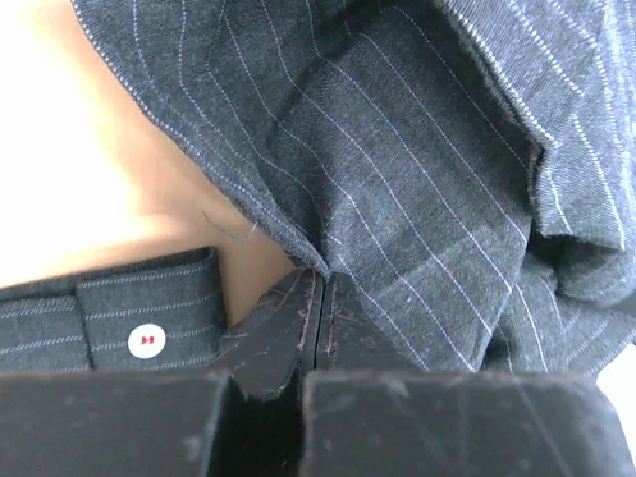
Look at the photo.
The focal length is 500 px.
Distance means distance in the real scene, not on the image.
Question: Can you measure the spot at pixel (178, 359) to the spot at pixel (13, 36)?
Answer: 4.1 inches

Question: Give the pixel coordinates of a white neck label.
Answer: There isn't a white neck label in this view.

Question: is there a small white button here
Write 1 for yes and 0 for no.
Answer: 1

